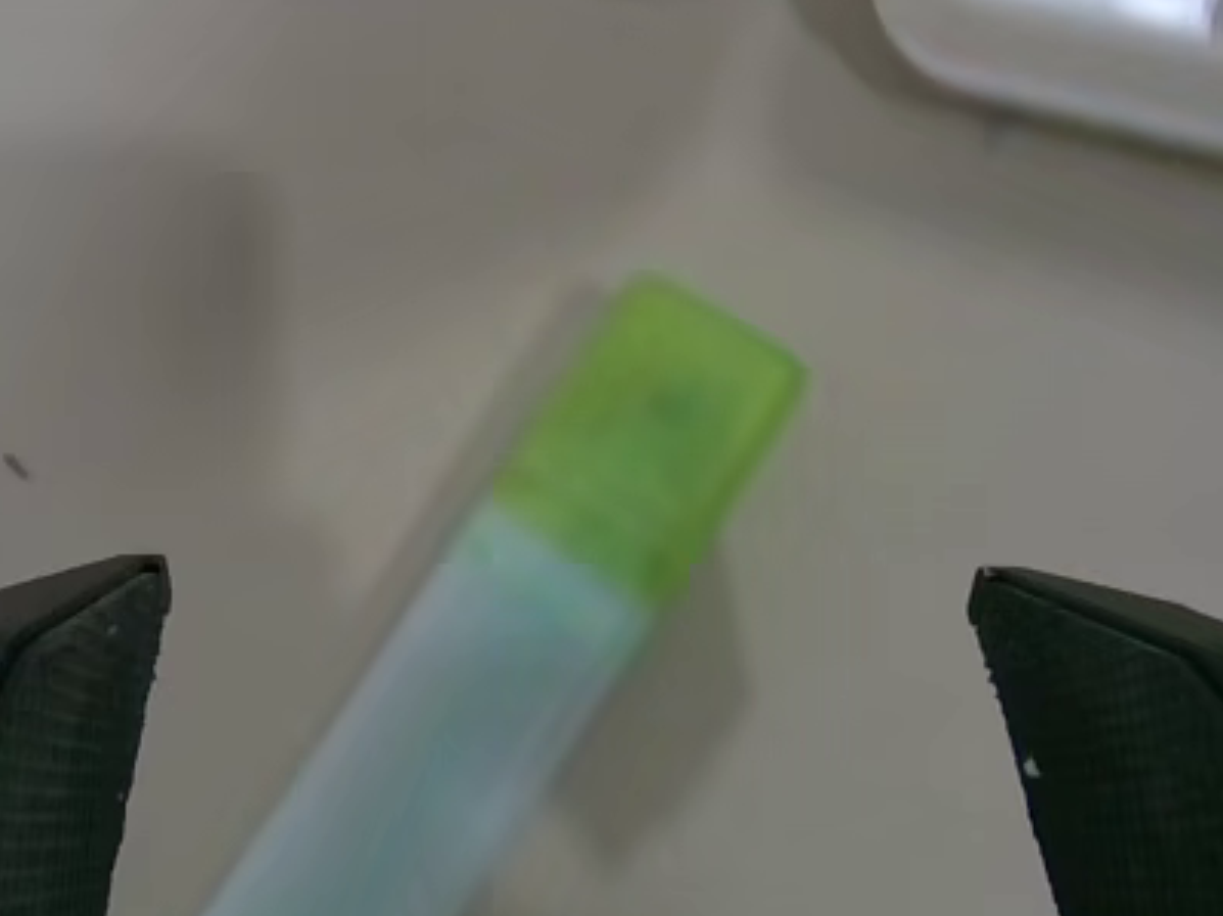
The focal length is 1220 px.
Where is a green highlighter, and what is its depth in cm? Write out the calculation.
Position in the image: (479, 715)
Opposite edges: (376, 664), (549, 780)
Size in the image = √((549 − 376)² + (780 − 664)²) = 208 px
Real size ≈ 2.4 cm
Depth = focal length × real size ÷ size in the image = 1220 × 2.4 ÷ 208 = 14.1 cm
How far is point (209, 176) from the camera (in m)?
0.168
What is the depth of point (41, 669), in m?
0.075
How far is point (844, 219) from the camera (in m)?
0.147
